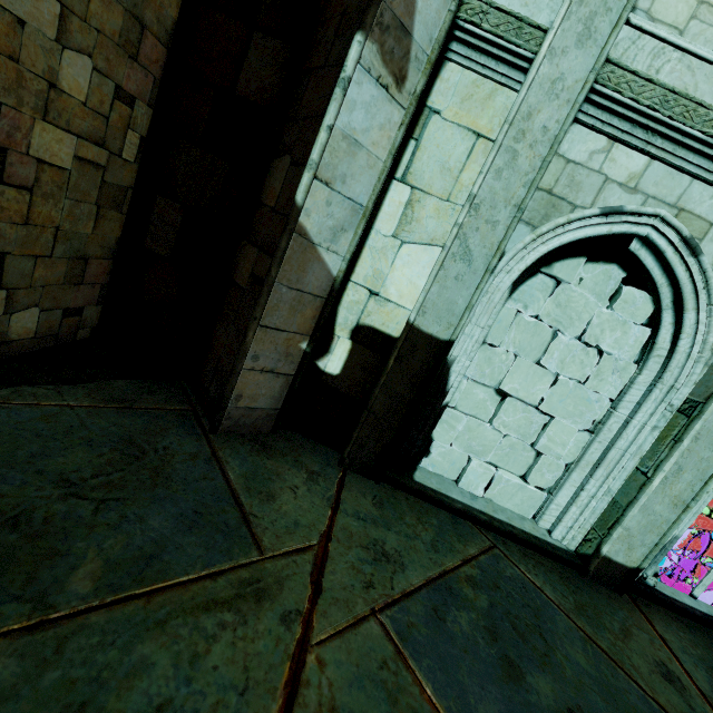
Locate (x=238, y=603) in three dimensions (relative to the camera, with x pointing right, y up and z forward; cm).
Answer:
(-80, -168, 243)

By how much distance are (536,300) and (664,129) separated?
1994 mm

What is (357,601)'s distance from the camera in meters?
2.84

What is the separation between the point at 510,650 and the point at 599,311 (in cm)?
380

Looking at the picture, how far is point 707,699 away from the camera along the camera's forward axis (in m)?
3.50

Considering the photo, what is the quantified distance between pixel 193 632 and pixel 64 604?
0.73 meters

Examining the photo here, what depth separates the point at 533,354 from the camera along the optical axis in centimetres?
472

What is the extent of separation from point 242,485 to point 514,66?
4.99 meters

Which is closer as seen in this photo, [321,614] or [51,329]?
[321,614]

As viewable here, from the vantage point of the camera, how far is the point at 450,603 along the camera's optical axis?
3.22 m

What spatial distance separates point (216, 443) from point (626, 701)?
4408 millimetres

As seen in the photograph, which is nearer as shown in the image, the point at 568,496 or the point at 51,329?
the point at 51,329

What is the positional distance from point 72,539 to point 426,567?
9.63 feet

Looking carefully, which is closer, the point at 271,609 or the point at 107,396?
the point at 271,609

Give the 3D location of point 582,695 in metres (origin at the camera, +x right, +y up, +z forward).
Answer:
(1.85, -2.77, 2.92)

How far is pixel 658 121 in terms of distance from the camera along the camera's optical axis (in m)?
3.53

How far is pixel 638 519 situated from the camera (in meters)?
4.30

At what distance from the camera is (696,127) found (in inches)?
137

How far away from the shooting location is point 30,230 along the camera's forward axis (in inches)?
129

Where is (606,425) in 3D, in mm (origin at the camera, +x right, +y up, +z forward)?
(3264, -894, 4652)

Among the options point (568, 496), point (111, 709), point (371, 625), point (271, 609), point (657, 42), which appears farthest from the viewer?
point (568, 496)

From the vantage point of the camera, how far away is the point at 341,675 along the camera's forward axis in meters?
2.28

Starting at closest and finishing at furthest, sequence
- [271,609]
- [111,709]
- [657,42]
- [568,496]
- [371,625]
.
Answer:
[111,709]
[271,609]
[371,625]
[657,42]
[568,496]
